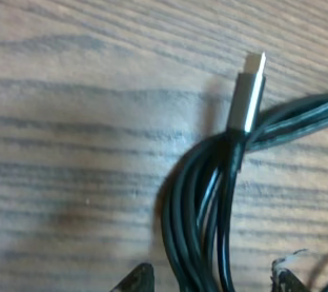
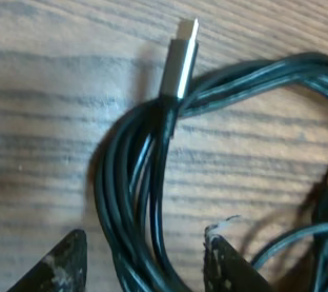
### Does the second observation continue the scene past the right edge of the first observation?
Yes

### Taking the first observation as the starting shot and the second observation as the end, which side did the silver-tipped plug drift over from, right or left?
Right

